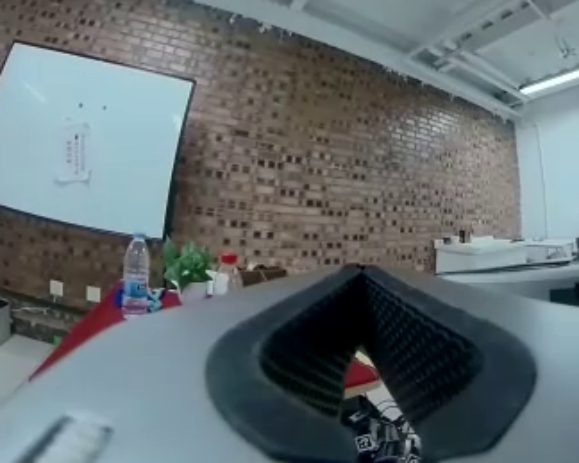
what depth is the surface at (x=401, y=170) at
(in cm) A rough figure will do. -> The surface at (x=401, y=170) sits about 228 cm away.
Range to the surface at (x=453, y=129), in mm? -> Somewhere near 2466 mm.
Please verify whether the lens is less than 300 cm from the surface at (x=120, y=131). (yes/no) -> Yes.
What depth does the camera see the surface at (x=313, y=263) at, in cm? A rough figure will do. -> The camera is 211 cm from the surface at (x=313, y=263).
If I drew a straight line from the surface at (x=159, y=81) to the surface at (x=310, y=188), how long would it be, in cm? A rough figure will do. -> Roughly 124 cm.
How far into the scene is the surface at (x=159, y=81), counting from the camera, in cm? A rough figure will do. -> It's about 137 cm away.
